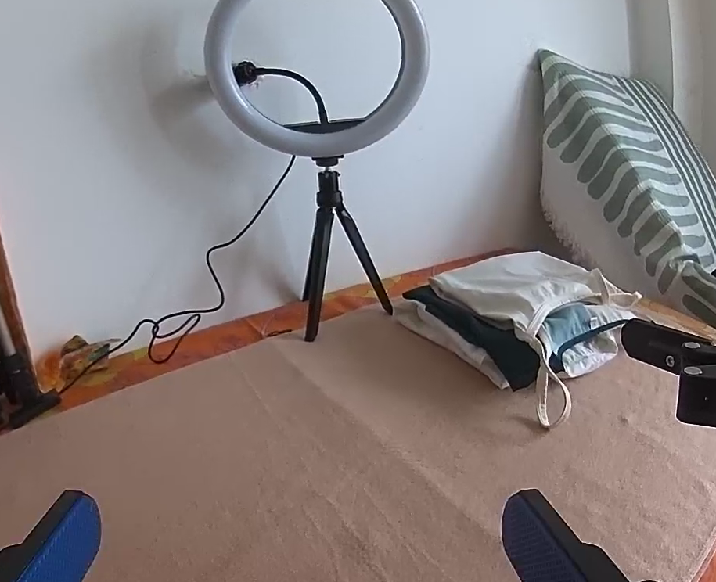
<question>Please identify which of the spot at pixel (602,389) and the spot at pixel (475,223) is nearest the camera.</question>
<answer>spot at pixel (602,389)</answer>
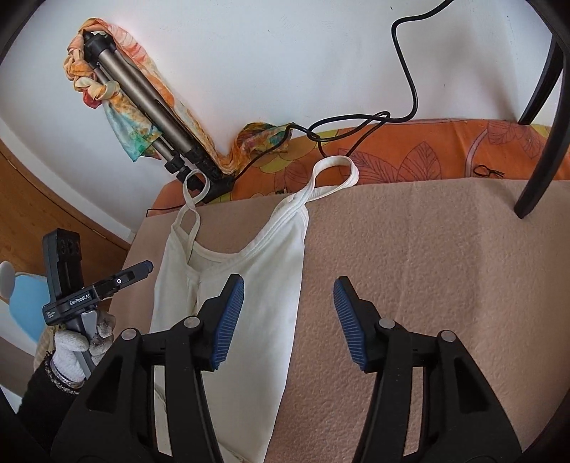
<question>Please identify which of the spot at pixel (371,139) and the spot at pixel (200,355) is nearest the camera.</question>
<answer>spot at pixel (200,355)</answer>
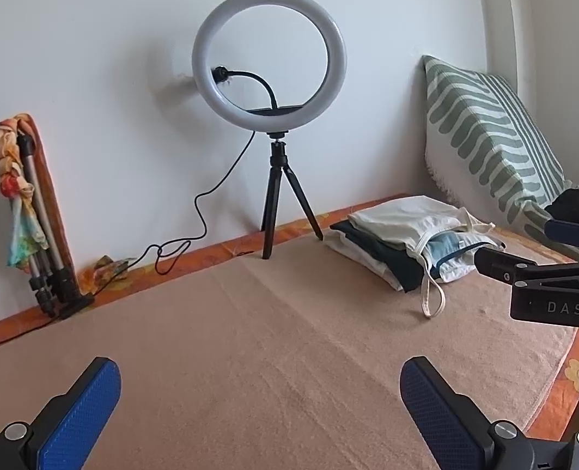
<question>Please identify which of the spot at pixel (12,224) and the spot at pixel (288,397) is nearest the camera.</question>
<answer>spot at pixel (288,397)</answer>
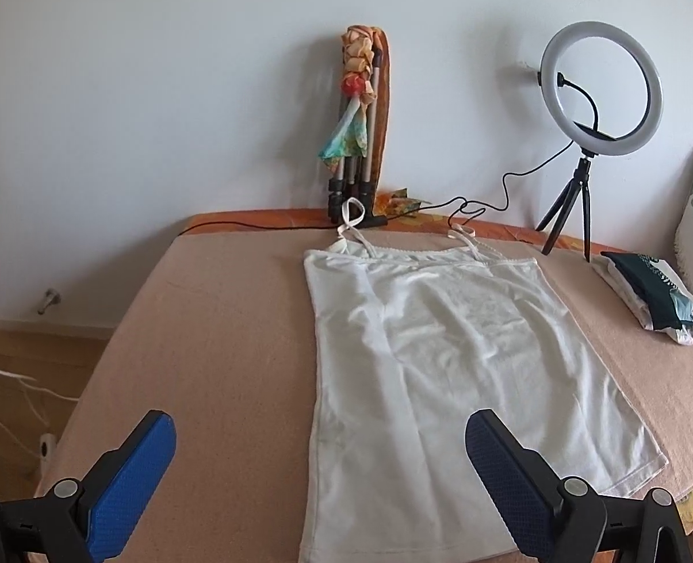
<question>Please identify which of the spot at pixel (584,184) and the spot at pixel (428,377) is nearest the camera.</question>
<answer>spot at pixel (428,377)</answer>
